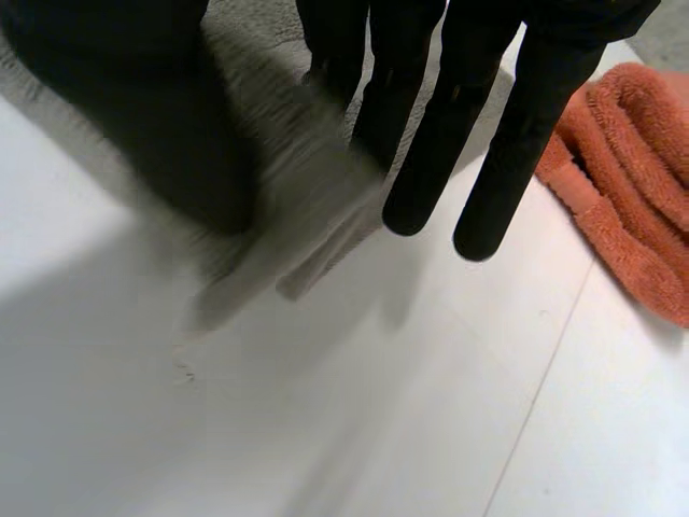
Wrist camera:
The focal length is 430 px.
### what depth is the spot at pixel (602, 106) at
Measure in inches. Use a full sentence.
The spot at pixel (602, 106) has a depth from the camera of 9.8 inches.

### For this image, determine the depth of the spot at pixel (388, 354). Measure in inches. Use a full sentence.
The distance between the lens and the spot at pixel (388, 354) is 6.8 inches.

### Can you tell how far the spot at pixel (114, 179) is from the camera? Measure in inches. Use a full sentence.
The camera depth at the spot at pixel (114, 179) is 5.6 inches.

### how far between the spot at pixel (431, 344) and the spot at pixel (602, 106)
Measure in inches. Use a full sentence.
Going straight from the spot at pixel (431, 344) to the spot at pixel (602, 106) covers 7.3 inches.

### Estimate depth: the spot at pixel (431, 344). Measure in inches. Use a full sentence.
The spot at pixel (431, 344) sits 7.3 inches from the camera.

